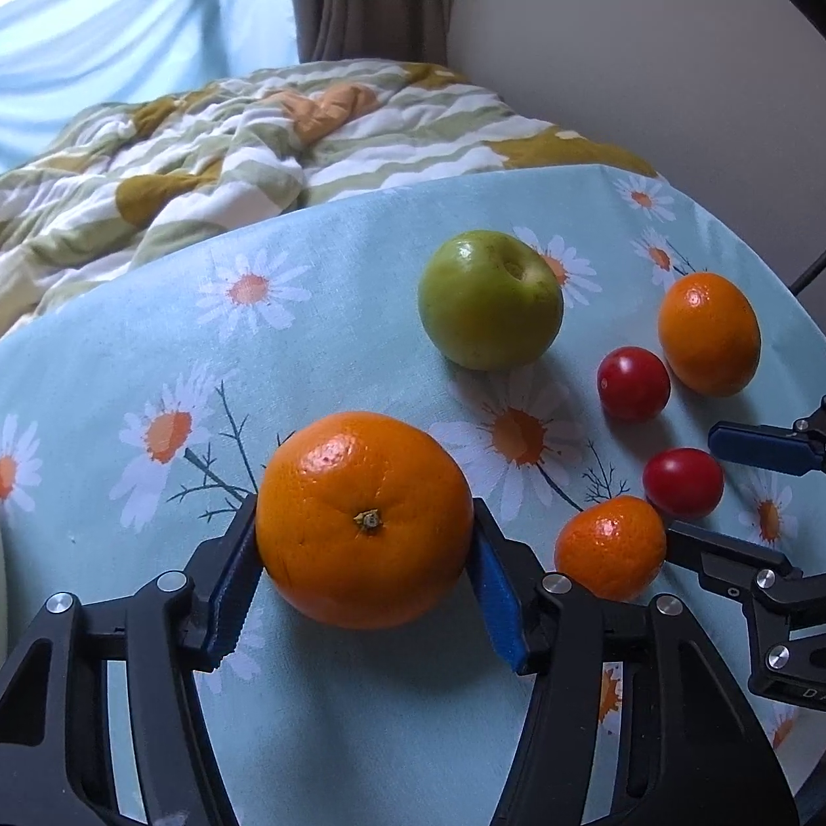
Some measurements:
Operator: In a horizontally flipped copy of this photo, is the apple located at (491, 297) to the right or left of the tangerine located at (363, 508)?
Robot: left
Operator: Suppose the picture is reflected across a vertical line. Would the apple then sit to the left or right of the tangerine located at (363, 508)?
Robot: left
